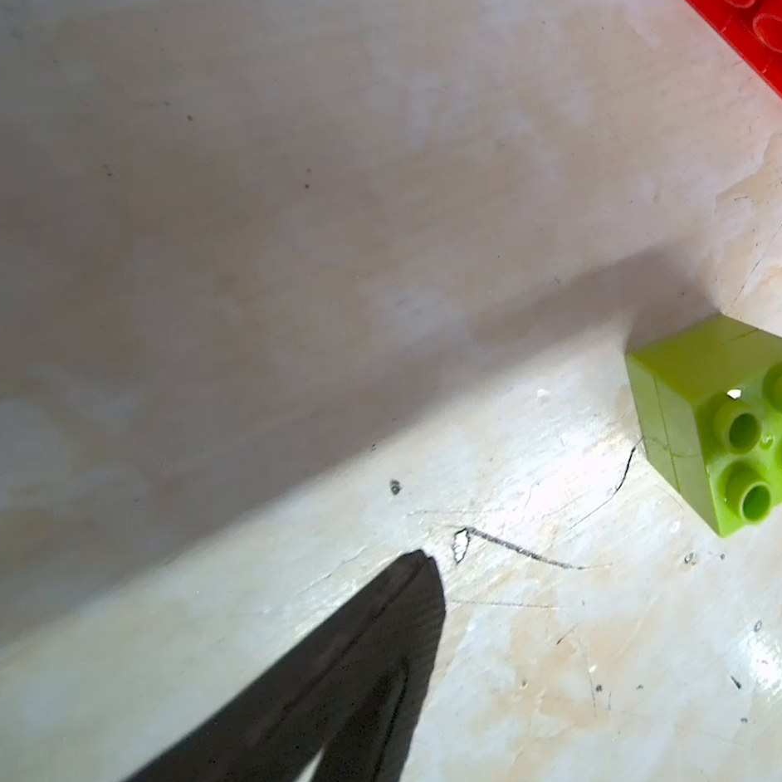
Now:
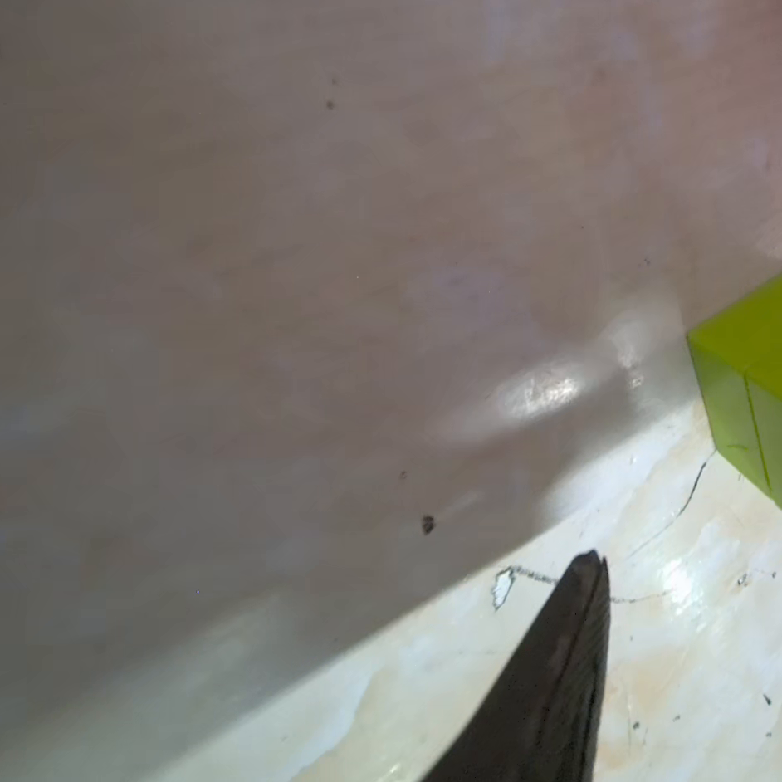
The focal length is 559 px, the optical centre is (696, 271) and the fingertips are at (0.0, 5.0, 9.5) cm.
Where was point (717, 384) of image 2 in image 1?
[639, 384]
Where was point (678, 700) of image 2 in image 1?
[639, 669]
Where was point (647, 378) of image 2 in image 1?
[569, 374]
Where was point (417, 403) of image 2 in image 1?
[378, 392]
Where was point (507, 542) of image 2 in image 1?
[461, 507]
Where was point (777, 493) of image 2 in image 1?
[678, 475]
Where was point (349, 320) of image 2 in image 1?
[326, 331]
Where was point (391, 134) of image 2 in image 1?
[348, 202]
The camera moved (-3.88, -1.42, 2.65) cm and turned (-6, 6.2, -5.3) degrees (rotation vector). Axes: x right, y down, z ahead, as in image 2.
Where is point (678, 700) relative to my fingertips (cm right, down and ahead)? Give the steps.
In image 1: (639, 669)
Lens distortion: small
Without the rotation = (639, 669) rotated by (6, -6.2, 5.3) degrees = (550, 584)
Shift in x = 550 - 678 = -128 px
Pixels from centre = 550 - 696 = -146 px
Depth = (focal length * move right - pixels from centre * move ahead) / shift = (559 * (-3.88) - (-146) * 2.65) / (-128) = (-2168.92 - (-386.9)) / (-128) = -1782.02 / (-128) = 13.9 cm
Right of the camera ≈ -0.5 cm
Down from the camera ≈ 10.0 cm
Offset = (right, down, depth) - fingertips = (-0.5, 10.0, 13.9) - (0.0, 5.0, 9.5) = (-0.5, 5.0, 4.4) cm
If I closed now, would that point be between the fingertips? no
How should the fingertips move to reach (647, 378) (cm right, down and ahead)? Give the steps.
In image 1: (569, 374)
Lens distortion: small
Without the rotation = (569, 374) rotated by (6, -6.2, 5.3) degrees = (499, 302)
Shift in x = 499 - 647 = -148 px
Pixels from centre = 499 - 696 = -197 px
Depth = (focal length * move right - pixels from centre * move ahead) / shift = (559 * (-3.88) - (-197) * 2.65) / (-148) = (-2168.92 - (-522.05)) / (-148) = -1646.87 / (-148) = 11.1 cm
Right of the camera = (x - centre x) * depth / focal length = (647 - 696) * 11.1 / 559 = -1.0 cm
Down from the camera = (y - centre y) * depth / focal length = (378 - 271) * 11.1 / 559 = 2.1 cm
Offset = (right, down, depth) - fingertips = (-1.0, 2.1, 11.1) - (0.0, 5.0, 9.5) = (-1.0, -2.9, 1.6) cm
If I closed now, would that point be between the fingertips? no
